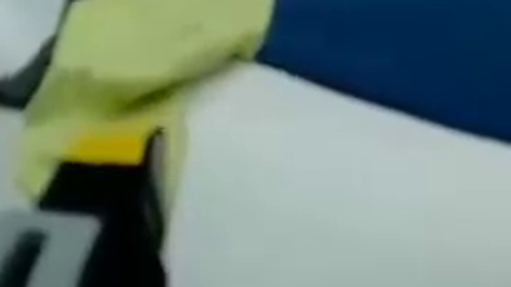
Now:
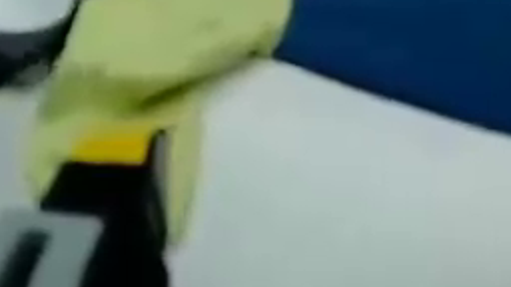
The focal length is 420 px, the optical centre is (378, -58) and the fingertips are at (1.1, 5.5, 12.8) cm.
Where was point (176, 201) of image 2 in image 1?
[168, 201]
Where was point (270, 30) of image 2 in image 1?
[251, 34]
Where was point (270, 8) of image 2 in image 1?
[252, 13]
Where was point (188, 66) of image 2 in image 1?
[172, 69]
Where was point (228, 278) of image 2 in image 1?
[217, 278]
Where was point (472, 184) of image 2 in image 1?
[456, 187]
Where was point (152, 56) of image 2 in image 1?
[137, 60]
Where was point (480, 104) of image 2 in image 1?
[462, 109]
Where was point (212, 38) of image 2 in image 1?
[196, 42]
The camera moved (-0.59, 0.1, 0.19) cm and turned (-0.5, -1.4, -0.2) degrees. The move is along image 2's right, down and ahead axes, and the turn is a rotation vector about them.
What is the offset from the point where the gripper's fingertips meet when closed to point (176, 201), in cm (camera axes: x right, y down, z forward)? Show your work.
Same point in image 1: (168, 201)
Lens distortion: too large to triangulate
Depth ≈ 18.7 cm
Right of the camera ≈ -11.6 cm
Down from the camera ≈ 14.9 cm
From the fingertips = (right, down, depth) − fingertips = (-11.6, 14.9, 18.7) − (1.1, 5.5, 12.8) = (-12.7, 9.4, 5.9) cm
Between the fingers? no
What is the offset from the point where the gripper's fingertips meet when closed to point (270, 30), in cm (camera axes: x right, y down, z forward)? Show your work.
Same point in image 1: (251, 34)
Lens distortion: small
Corrected for the turn = (251, 34) rotated by (0.5, 1.4, 0.2) degrees = (262, 29)
Disparity in x = 262 − 270 = -8 px, too small to triangulate
Depth ≈ 28.1 cm
Right of the camera ≈ -7.5 cm
Down from the camera ≈ 6.2 cm
From the fingertips = (right, down, depth) − fingertips = (-7.5, 6.2, 28.1) − (1.1, 5.5, 12.8) = (-8.6, 0.7, 15.3) cm
Between the fingers? no
